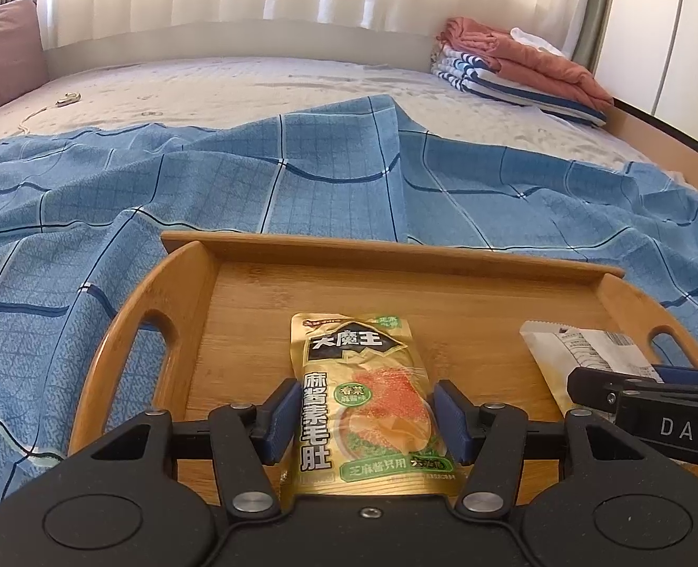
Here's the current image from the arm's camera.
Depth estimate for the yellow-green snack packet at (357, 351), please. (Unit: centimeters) 16.9 centimeters
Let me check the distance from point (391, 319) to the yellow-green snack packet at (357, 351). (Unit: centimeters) 4.1 centimeters
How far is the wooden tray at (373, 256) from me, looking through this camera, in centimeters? 26.2 centimeters
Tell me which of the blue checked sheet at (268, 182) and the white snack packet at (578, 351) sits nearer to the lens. the white snack packet
